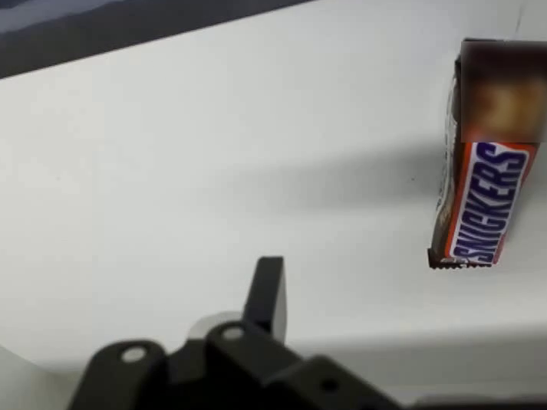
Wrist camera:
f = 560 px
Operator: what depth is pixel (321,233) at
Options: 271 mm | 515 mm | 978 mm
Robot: 271 mm
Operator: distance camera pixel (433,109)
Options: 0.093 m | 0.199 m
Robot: 0.199 m
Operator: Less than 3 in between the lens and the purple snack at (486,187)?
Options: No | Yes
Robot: No
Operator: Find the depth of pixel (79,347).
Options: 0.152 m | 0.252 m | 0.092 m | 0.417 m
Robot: 0.417 m
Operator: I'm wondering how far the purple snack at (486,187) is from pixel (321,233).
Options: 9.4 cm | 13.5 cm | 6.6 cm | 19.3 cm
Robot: 9.4 cm
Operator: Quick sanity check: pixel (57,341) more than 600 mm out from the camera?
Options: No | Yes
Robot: No
